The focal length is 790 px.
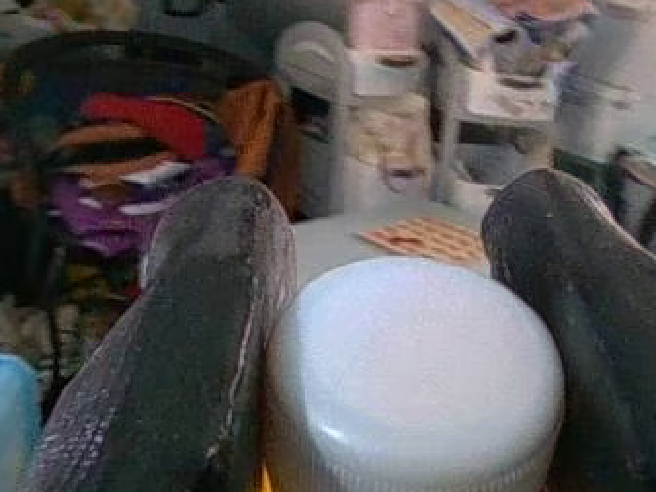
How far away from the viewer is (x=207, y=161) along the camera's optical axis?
1556 mm

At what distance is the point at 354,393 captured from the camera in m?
0.069

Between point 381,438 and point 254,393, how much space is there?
0.011m

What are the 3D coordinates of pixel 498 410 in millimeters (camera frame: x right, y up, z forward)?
(14, -14, 68)

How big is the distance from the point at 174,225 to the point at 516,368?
3.6cm

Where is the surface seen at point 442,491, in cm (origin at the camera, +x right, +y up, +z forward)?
(0.9, -2.0, 6.6)

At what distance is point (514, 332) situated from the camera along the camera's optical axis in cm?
7.5

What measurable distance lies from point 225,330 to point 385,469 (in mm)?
17

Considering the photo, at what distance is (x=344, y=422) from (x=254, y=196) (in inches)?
1.22

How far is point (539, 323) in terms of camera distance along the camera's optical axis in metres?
0.078

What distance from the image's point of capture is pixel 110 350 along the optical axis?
0.213ft

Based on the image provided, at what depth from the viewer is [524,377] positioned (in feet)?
0.234

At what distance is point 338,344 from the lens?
7.3 cm

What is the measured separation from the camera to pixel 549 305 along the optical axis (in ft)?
0.256

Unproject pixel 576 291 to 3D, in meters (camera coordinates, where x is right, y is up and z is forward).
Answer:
(0.023, -0.004, 0.074)

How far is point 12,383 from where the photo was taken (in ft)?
3.870
